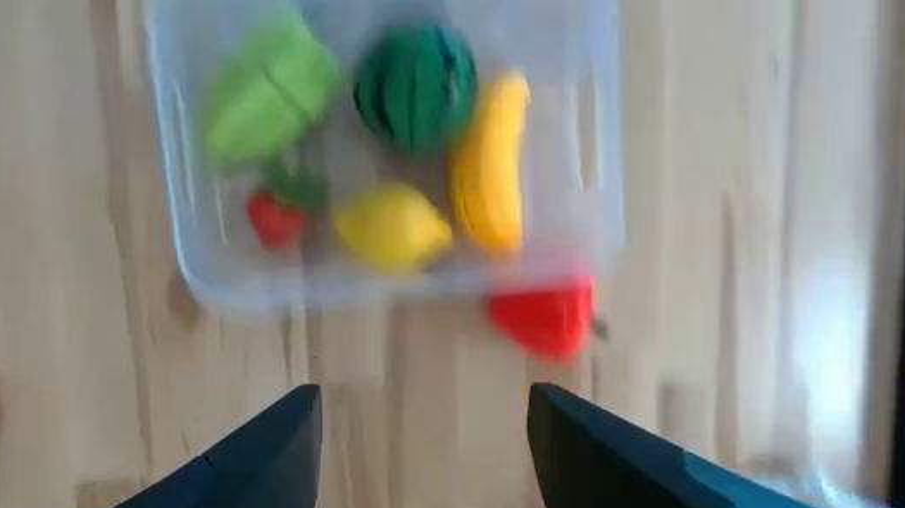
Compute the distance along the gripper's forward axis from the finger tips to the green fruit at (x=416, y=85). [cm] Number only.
19.0
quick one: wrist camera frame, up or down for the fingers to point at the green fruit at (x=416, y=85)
up
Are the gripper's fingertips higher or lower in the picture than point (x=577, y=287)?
lower
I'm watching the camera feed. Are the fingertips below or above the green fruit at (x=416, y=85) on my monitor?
below
